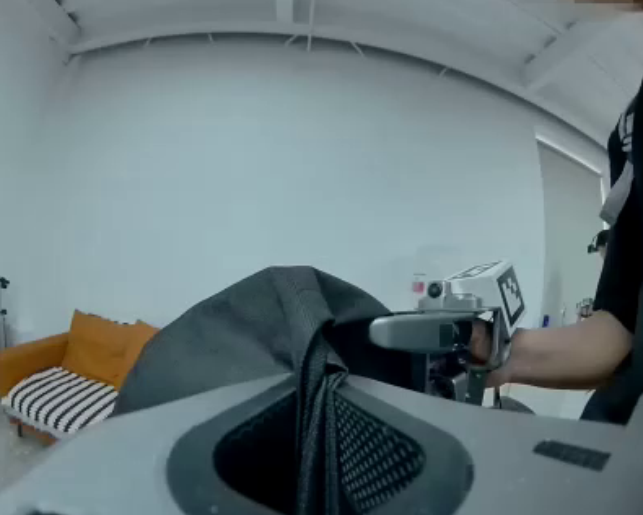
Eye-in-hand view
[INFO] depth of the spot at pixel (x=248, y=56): 1.37 meters.
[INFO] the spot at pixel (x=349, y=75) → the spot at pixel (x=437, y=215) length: 1.11 meters.
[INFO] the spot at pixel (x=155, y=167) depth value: 1.29 meters.
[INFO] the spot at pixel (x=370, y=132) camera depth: 1.43 meters.
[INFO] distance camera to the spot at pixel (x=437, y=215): 1.45 meters.
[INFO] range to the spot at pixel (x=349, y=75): 1.44 meters.
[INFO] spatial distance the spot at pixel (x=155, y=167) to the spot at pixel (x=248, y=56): 1.00 meters.
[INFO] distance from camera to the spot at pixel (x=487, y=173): 1.51 meters.
